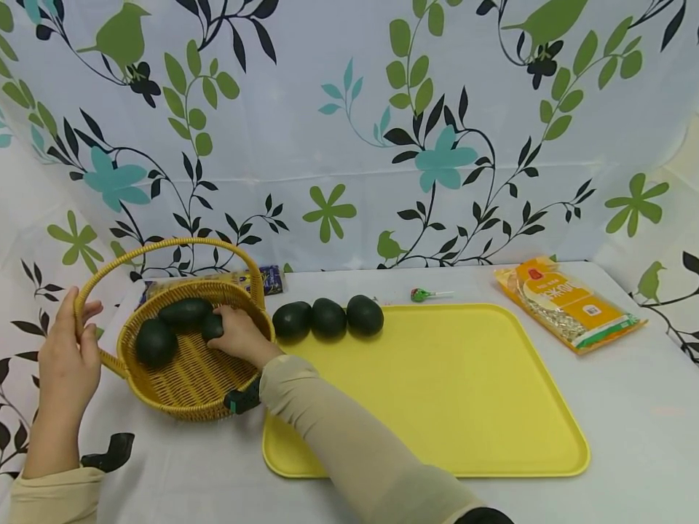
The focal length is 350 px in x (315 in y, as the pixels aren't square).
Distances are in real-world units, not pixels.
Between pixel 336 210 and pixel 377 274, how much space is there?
19.7cm

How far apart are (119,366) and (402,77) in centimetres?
62.1

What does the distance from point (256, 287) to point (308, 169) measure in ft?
0.795

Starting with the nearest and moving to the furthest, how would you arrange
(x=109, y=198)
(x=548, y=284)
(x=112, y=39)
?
(x=112, y=39), (x=109, y=198), (x=548, y=284)

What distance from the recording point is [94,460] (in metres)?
0.371

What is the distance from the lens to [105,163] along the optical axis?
21.64 inches

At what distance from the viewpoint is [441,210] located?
698mm

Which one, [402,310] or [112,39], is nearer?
[112,39]

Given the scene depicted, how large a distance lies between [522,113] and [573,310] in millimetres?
376

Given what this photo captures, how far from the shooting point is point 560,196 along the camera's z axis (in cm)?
69.4

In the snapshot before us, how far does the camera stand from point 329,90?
524 mm

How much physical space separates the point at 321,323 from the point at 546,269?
18.41 inches

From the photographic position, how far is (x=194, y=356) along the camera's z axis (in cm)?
59.1

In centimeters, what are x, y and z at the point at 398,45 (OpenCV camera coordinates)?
(6.7, -33.3, 49.4)

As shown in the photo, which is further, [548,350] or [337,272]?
[337,272]

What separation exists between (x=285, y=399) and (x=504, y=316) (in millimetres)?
445

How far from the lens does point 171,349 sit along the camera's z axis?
0.569 m

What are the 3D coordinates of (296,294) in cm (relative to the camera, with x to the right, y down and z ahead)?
(-11.1, 7.5, 71.7)

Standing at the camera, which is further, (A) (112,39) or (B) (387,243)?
(B) (387,243)

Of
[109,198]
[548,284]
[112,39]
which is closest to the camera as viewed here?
[112,39]

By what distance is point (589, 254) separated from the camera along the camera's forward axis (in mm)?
804

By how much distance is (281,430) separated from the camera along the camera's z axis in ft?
1.622

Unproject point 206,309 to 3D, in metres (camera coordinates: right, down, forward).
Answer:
(-0.259, 0.096, 0.612)
